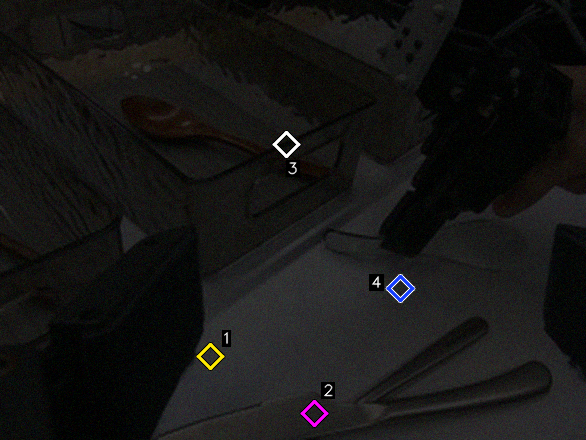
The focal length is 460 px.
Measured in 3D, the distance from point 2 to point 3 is 0.14 m.
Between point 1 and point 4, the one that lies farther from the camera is point 4.
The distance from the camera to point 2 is 0.22 m.
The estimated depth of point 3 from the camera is 0.26 m.
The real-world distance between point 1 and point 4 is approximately 0.12 m.
